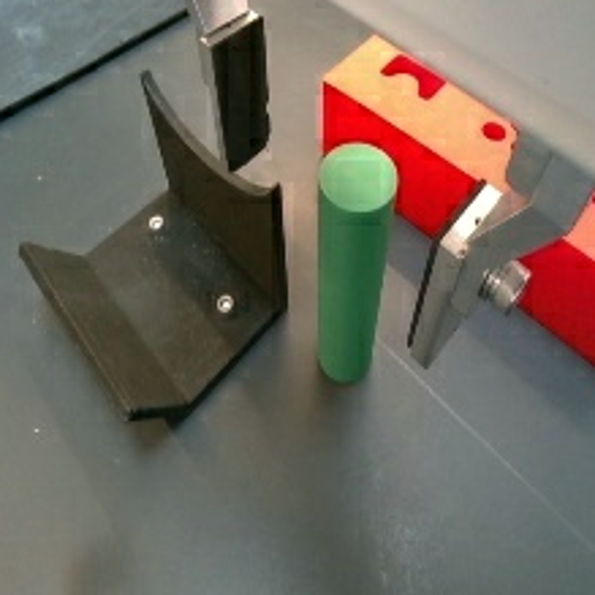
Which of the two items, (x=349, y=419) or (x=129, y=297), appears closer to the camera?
(x=349, y=419)

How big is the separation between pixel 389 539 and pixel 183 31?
40.6 cm

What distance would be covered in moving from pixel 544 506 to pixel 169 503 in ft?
0.62

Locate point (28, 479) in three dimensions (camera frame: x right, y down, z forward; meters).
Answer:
(-0.142, 0.072, 0.223)

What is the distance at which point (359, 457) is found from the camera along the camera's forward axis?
0.22 meters

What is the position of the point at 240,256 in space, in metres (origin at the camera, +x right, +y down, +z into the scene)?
(-0.036, -0.019, 0.273)

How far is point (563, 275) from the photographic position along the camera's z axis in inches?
9.02

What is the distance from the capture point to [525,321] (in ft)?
0.84

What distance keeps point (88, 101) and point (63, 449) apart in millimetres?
254

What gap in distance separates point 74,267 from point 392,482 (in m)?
0.21

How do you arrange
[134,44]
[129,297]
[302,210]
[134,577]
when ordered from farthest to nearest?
[134,44], [302,210], [129,297], [134,577]

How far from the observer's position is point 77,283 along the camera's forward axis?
9.99 inches

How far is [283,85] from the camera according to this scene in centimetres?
38.4

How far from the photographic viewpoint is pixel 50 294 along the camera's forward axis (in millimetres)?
233

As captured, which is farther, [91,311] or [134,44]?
[134,44]

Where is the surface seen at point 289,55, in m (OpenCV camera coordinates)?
(-0.007, -0.173, 0.407)

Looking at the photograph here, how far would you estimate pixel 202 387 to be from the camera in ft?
0.78

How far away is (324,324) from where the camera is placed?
218 mm

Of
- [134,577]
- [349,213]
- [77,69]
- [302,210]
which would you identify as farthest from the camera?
[77,69]

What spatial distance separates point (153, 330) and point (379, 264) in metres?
0.14

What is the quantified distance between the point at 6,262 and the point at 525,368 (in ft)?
1.12

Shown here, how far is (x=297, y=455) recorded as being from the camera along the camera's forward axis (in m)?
0.22

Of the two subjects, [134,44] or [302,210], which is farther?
[134,44]
